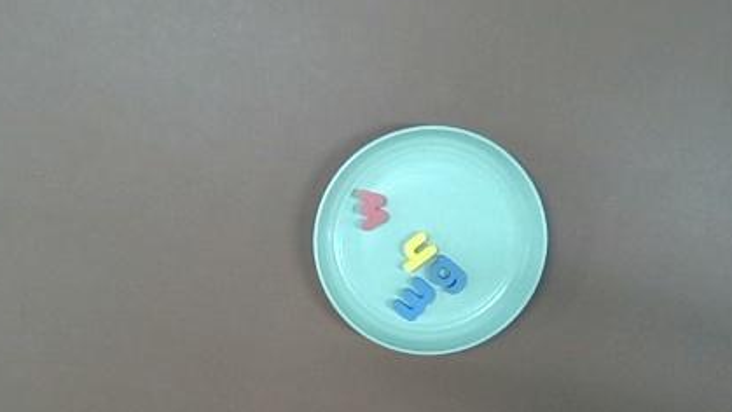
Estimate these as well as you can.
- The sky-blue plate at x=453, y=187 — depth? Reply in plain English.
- The camera sees the sky-blue plate at x=453, y=187 at a depth of 23.4 inches.
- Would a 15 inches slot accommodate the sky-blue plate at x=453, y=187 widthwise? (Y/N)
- Y
